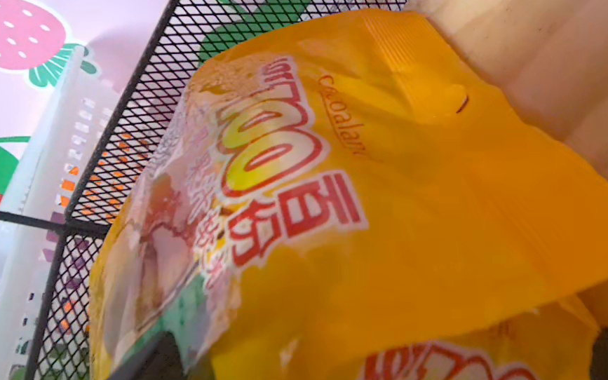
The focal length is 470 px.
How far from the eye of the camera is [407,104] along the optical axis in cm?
13.2

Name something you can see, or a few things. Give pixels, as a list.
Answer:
- yellow snack packets (377, 191)

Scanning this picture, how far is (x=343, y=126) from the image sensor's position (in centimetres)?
12.2

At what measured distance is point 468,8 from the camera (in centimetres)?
15.7

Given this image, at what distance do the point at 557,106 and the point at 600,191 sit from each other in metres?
0.028

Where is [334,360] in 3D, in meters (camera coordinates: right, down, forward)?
(0.006, 0.026, 0.085)

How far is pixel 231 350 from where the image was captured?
0.095 m

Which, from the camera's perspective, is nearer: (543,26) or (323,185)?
(323,185)

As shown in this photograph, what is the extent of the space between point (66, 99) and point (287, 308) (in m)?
0.337

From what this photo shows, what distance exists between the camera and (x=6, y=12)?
0.345 meters

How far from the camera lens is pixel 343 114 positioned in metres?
0.126

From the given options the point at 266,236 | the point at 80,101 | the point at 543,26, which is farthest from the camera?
the point at 80,101

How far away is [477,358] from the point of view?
0.092 meters

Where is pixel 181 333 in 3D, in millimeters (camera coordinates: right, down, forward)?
(-23, 25, 108)

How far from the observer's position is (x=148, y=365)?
3.78 inches

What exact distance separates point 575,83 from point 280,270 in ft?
0.299

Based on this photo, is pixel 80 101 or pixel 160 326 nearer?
pixel 160 326

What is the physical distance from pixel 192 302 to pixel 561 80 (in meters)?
0.107
